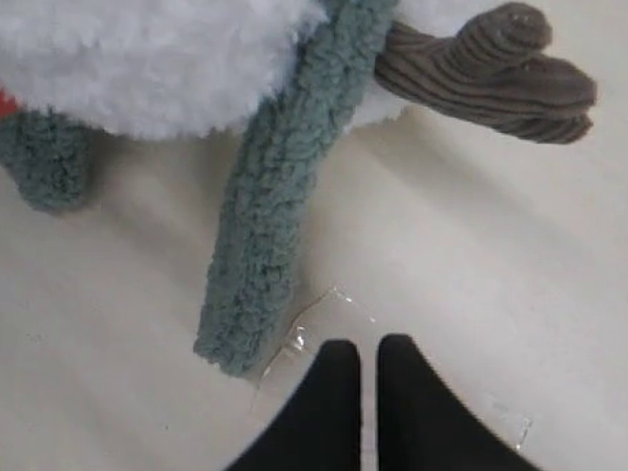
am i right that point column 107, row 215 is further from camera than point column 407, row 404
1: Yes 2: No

1

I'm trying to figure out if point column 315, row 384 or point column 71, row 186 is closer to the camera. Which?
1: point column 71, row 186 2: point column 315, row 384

2

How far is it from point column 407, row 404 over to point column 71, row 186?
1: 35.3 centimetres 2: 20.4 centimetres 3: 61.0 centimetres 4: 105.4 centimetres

2

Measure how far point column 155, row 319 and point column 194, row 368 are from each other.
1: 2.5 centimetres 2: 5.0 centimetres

1

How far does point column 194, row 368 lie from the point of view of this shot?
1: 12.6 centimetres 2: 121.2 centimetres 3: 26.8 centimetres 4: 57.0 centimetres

3

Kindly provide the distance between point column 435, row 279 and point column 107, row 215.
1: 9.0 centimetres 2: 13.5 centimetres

2

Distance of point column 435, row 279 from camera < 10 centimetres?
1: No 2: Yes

1

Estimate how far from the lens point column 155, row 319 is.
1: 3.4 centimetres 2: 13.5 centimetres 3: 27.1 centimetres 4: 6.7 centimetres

3

